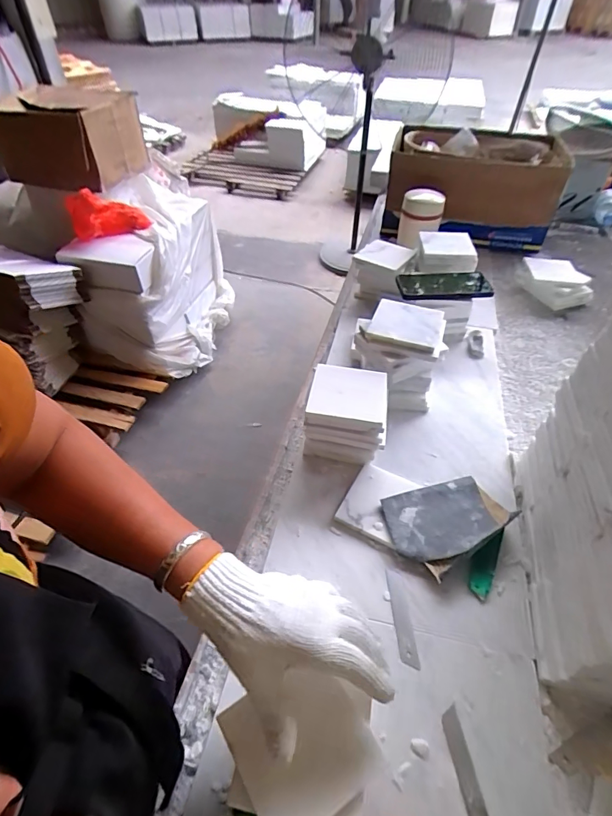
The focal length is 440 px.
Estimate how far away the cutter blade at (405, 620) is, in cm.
48.3
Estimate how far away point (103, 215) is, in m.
1.554
